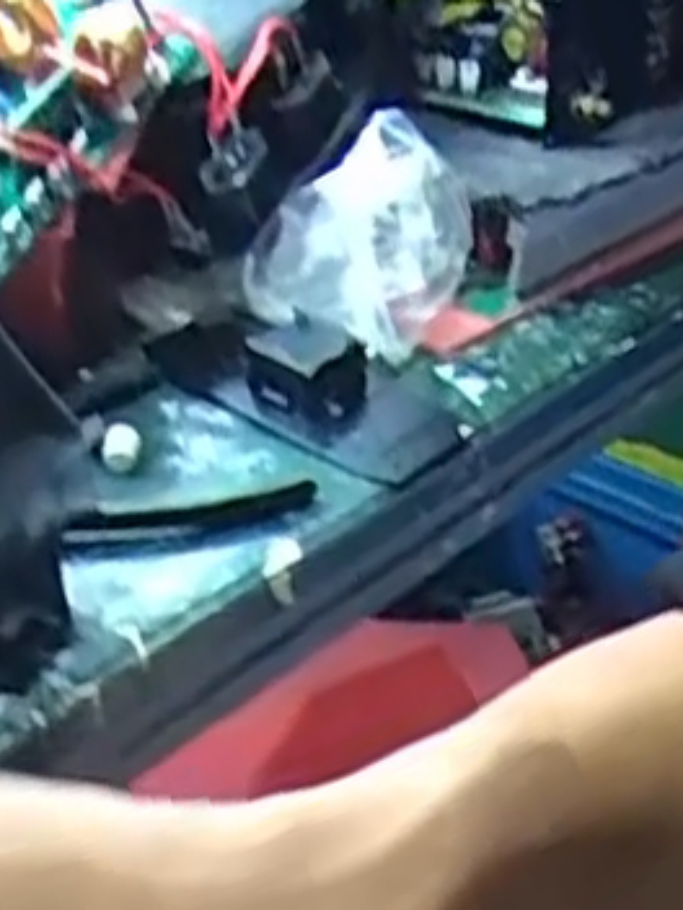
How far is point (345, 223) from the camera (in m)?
0.57
